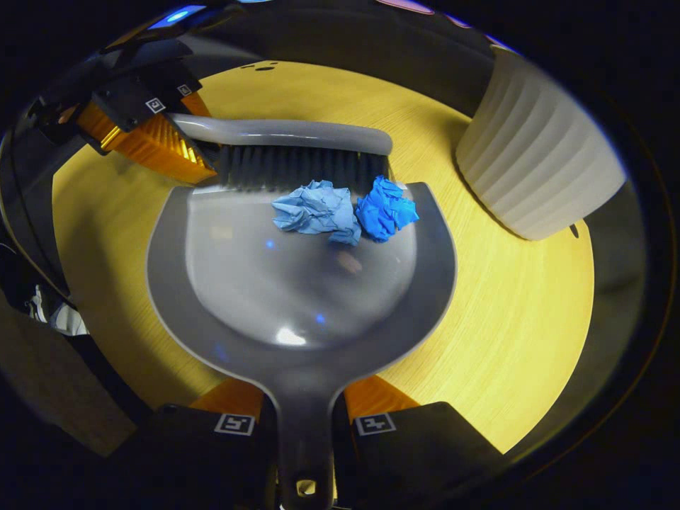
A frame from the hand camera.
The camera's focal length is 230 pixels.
[request] Locate the grey dustpan and estimate the distance from the camera (m). Don't guess: give "skip" if it isn't shown.
[reply] [299, 297], 0.15 m
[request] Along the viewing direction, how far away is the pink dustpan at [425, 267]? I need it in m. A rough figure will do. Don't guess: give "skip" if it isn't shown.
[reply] skip
